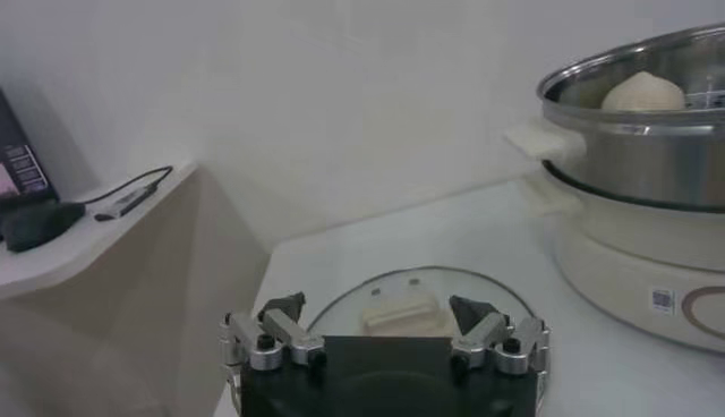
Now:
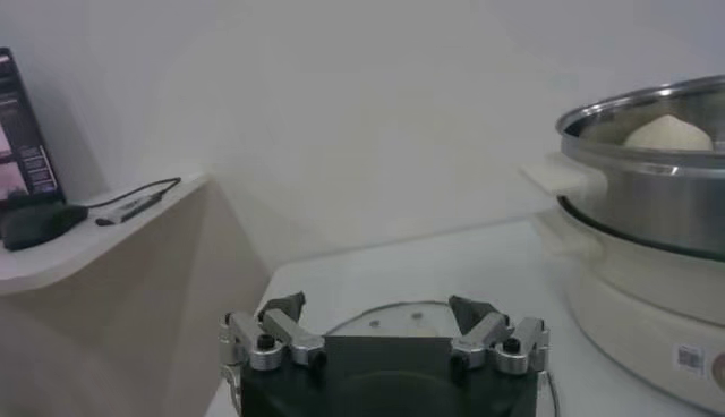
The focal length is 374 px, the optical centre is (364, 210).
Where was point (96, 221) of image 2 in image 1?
[95, 217]
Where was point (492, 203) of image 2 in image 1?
[479, 167]
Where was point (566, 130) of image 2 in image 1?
[546, 95]
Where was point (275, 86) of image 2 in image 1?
[257, 66]
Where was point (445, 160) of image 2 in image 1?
[432, 128]
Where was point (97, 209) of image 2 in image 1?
[94, 204]
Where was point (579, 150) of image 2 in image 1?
[558, 114]
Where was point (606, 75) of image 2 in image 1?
[585, 32]
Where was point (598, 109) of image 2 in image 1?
[577, 70]
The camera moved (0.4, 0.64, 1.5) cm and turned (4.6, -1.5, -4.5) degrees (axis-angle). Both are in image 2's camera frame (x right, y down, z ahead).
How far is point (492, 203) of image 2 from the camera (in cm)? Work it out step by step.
Same point in image 1: (479, 167)
Lens distortion: small
With the camera's turn undone = (479, 167) rotated by (-4.6, 1.5, 4.5) degrees = (491, 206)
Disparity in y = 206 − 203 = 3 px, too small to triangulate
Depth by eye ≈ 65.8 cm
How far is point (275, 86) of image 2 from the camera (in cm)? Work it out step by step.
Same point in image 1: (257, 66)
Lens distortion: small
With the camera's turn undone = (257, 66) rotated by (-4.6, 1.5, 4.5) degrees = (280, 93)
Disparity in y = 93 − 86 = 7 px, too small to triangulate
Depth by eye ≈ 59.8 cm
